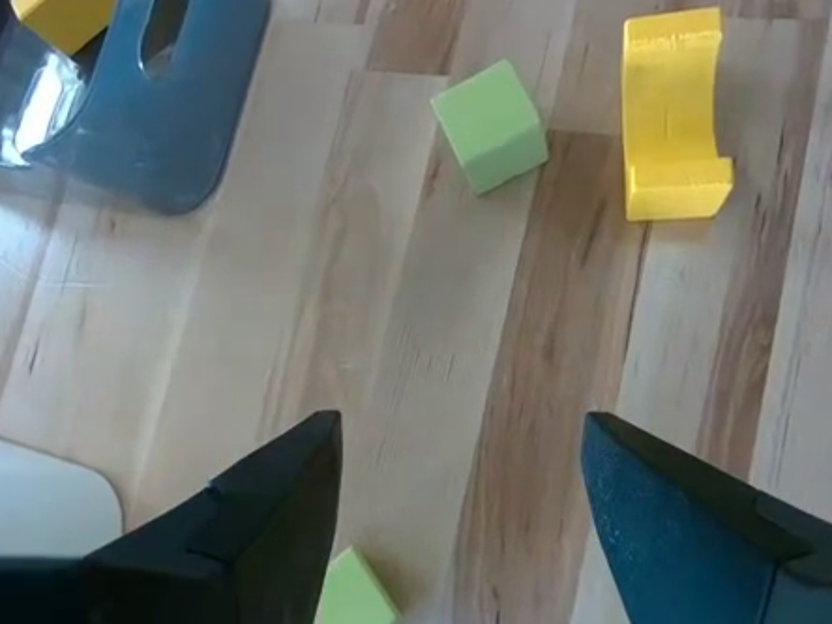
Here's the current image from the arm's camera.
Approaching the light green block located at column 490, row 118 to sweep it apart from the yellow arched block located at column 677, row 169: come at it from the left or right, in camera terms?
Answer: right
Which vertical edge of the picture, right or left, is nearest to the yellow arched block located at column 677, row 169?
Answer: right
